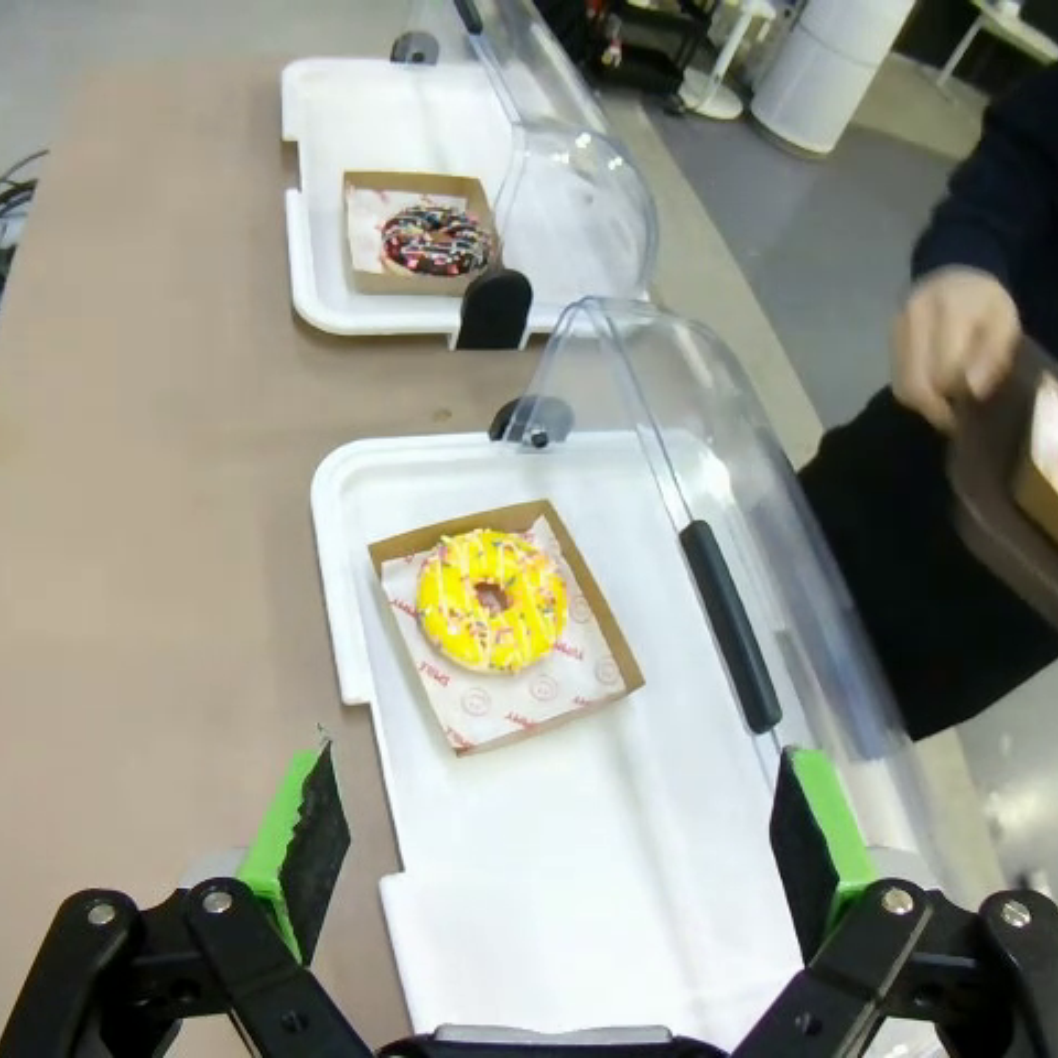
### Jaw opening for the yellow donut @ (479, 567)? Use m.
Best guess: 0.093m.

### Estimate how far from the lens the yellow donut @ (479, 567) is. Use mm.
Approximately 489mm.

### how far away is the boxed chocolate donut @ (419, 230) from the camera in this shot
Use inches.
About 24.7in from the camera.

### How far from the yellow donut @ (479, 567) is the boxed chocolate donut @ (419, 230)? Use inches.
approx 12.5in

